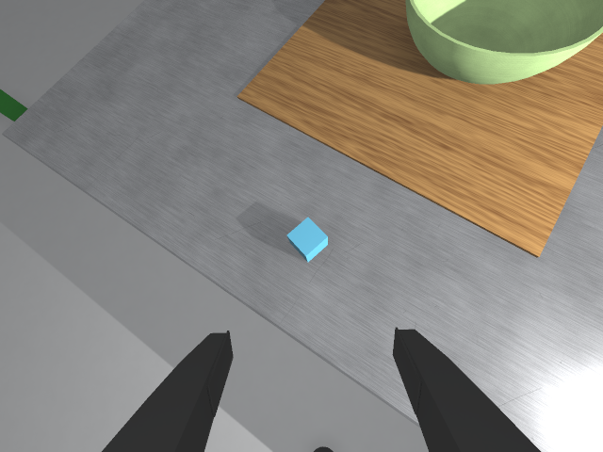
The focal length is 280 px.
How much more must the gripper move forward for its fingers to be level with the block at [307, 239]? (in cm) approx. 10.9 centimetres
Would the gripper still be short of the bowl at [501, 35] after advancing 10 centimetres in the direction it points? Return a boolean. true
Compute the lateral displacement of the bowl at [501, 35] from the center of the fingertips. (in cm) 20.3 centimetres to the right
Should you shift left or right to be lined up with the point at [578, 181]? right
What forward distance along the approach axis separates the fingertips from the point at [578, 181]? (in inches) approx. 5.8 inches
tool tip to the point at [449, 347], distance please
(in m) approx. 0.144 metres
